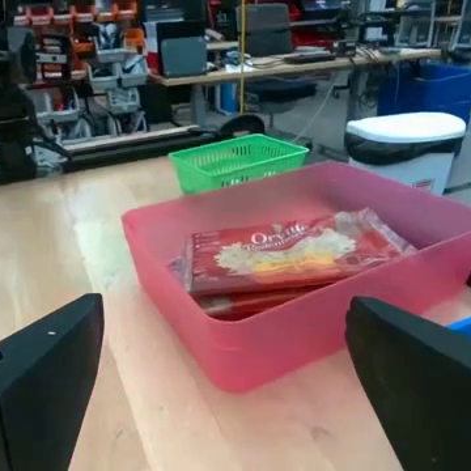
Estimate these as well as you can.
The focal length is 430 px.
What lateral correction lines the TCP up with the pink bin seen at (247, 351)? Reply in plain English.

Maybe 0.029 metres right.

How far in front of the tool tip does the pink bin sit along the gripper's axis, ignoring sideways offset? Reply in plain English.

Looks like 0.119 metres.

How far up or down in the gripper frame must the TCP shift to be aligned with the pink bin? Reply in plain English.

0.097 metres down in the tool frame.

